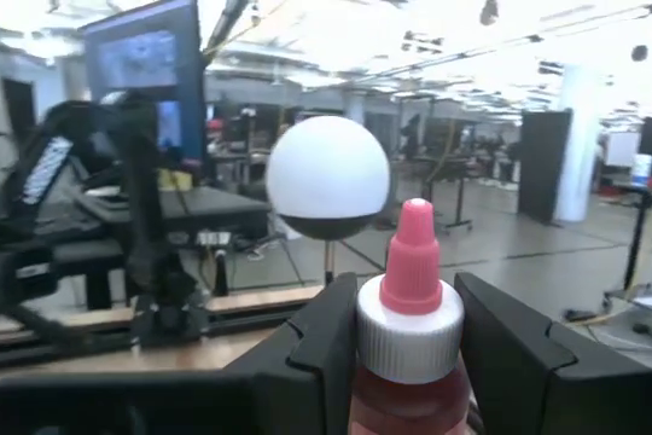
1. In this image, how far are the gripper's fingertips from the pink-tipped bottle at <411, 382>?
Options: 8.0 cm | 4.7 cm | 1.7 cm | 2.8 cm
2.8 cm
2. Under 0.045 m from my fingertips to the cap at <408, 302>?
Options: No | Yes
Yes
